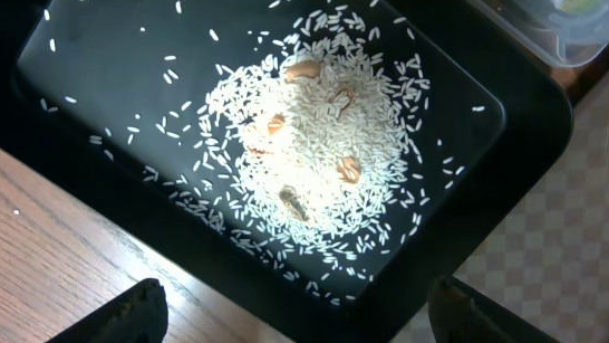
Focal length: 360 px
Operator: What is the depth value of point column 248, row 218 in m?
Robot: 0.223m.
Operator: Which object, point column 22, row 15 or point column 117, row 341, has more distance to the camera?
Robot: Point column 22, row 15.
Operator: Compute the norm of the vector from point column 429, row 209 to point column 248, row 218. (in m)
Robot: 0.113m.
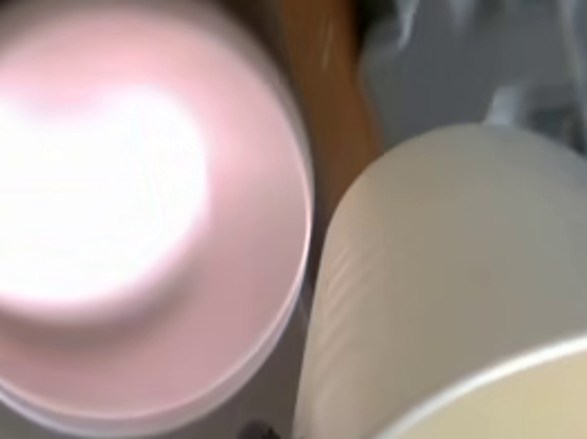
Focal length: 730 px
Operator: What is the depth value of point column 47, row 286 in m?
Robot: 0.230m.
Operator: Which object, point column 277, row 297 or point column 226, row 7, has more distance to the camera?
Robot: Point column 226, row 7.
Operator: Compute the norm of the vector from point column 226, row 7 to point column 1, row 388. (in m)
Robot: 0.159m.
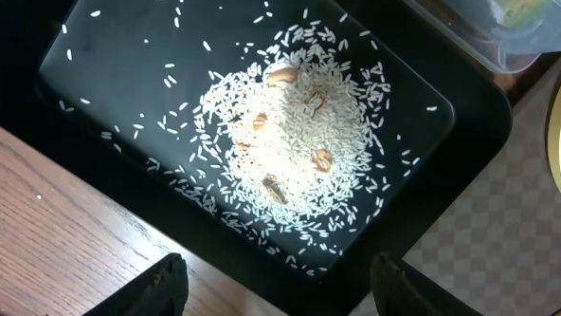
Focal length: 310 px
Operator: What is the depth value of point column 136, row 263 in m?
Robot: 0.234m.
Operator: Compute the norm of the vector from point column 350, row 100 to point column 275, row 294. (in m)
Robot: 0.140m.
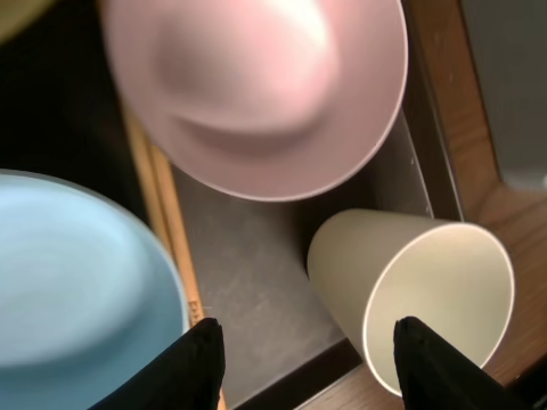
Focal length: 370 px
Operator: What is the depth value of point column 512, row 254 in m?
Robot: 0.269m.
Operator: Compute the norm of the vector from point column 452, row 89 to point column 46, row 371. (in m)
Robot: 0.271m.
